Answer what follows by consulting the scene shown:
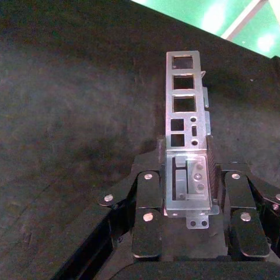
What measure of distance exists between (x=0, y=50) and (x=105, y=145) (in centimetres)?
8.5

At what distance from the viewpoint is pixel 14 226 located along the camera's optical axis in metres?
0.132

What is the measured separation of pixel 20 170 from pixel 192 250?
119 millimetres

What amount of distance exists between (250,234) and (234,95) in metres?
0.196

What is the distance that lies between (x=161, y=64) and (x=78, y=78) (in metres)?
0.077

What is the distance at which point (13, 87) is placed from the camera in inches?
6.26

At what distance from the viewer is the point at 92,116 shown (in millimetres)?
174

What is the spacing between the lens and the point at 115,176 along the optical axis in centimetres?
16.4

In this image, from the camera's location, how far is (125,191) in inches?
4.51

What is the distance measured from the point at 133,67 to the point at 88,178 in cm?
10.0

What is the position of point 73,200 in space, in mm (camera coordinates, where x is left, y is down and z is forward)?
(37, 34, 148)

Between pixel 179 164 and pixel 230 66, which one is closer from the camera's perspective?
pixel 179 164

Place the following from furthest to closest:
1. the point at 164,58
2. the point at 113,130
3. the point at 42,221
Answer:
the point at 164,58, the point at 113,130, the point at 42,221

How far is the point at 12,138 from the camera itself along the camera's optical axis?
14.7 centimetres

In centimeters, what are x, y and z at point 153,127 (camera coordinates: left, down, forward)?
(-1.1, -0.9, 19.3)

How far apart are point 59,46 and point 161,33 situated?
0.100 m

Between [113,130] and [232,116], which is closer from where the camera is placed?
[113,130]

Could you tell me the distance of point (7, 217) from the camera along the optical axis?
13.2 centimetres

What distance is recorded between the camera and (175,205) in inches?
5.87

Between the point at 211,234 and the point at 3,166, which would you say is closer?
the point at 3,166

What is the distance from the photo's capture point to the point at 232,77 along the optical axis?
265 millimetres

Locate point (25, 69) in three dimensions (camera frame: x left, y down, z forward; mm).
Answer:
(70, -43, 167)

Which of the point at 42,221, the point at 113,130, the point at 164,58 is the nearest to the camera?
the point at 42,221
